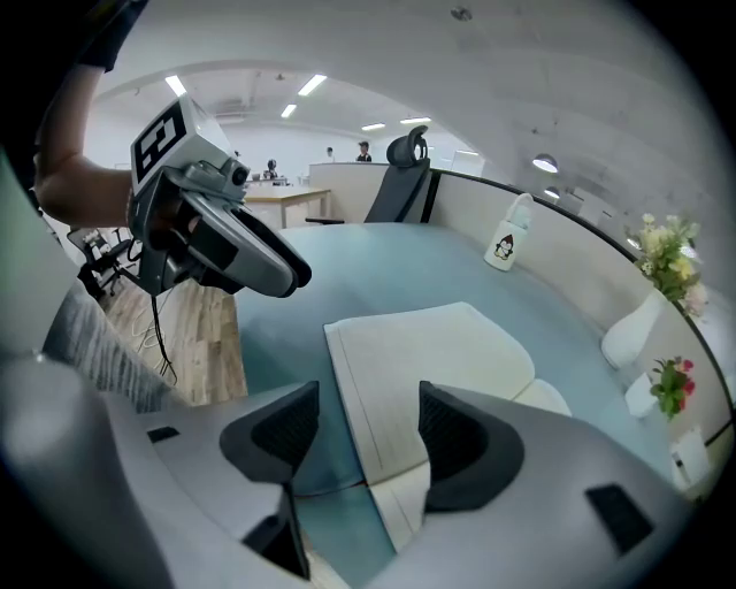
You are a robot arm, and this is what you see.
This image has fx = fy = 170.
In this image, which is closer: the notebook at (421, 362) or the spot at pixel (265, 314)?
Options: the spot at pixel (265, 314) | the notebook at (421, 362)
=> the notebook at (421, 362)
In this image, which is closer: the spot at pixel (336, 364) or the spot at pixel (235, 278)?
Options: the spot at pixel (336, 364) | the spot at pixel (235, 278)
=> the spot at pixel (235, 278)
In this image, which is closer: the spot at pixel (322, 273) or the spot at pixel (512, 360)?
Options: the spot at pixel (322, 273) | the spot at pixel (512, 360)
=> the spot at pixel (512, 360)
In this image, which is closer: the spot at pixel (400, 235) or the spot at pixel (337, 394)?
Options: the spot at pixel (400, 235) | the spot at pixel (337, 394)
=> the spot at pixel (337, 394)
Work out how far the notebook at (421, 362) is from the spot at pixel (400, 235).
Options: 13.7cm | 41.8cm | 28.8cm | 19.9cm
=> 41.8cm
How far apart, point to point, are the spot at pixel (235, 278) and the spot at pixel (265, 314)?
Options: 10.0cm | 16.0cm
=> 10.0cm
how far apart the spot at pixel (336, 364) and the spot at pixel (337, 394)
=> 2.7cm
